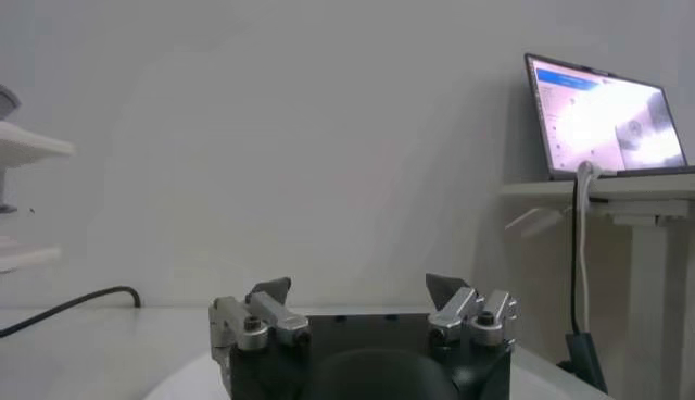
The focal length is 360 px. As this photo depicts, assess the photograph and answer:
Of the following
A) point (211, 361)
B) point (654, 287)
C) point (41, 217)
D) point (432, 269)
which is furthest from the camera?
point (432, 269)

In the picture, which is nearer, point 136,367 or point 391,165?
point 136,367

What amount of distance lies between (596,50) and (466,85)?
1.339 feet

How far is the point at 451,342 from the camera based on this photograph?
149 mm

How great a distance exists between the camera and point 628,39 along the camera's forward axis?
90.8 centimetres

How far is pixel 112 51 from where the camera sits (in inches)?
20.20

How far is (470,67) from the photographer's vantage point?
0.74 metres

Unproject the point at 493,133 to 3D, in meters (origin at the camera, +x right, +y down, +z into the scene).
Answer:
(0.310, -0.158, 0.771)

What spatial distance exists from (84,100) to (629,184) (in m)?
0.75

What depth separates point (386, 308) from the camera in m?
0.67

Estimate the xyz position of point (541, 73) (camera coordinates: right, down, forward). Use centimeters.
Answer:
(39.3, -27.3, 73.0)

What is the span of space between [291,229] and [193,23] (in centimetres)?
36.0

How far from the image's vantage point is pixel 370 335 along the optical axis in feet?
0.50

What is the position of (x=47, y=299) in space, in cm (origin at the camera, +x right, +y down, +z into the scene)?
(-43.0, 13.2, 50.3)

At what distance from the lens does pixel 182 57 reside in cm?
54.7

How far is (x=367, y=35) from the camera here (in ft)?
2.16

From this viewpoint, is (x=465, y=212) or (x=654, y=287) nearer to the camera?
(x=654, y=287)

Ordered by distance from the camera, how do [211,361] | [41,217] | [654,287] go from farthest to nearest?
[654,287]
[41,217]
[211,361]

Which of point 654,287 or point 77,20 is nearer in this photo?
point 77,20

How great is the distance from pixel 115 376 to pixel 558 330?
0.91m

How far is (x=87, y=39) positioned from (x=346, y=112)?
1.315 ft

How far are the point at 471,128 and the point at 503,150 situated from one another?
9.6cm

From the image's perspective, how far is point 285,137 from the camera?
0.61m
